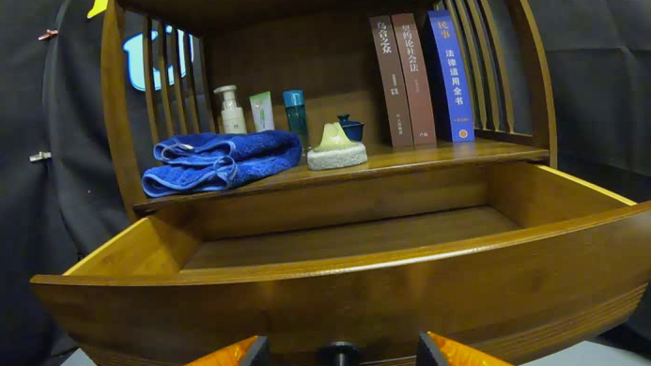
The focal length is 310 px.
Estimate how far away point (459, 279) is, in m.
0.137
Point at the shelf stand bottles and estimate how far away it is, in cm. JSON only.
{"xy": [230, 112], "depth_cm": 53.1}
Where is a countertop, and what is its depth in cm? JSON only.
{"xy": [411, 159], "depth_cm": 35.0}
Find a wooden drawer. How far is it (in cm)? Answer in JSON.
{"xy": [355, 293], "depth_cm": 13.9}
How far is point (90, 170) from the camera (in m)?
0.913
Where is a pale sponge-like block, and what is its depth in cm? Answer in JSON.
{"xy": [336, 147], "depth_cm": 35.8}
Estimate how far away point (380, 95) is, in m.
0.607
